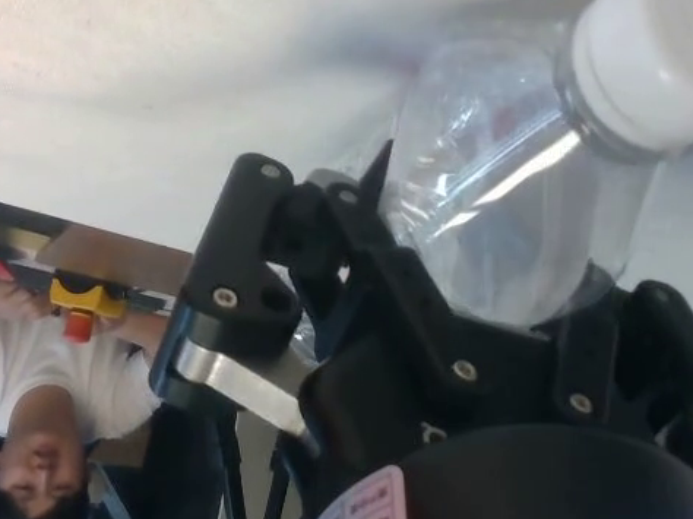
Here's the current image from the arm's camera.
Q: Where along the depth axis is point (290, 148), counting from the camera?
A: Approximately 13.3 in.
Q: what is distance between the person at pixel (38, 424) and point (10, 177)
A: roughly 53.9 in
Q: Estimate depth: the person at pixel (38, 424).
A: 68.0 in.
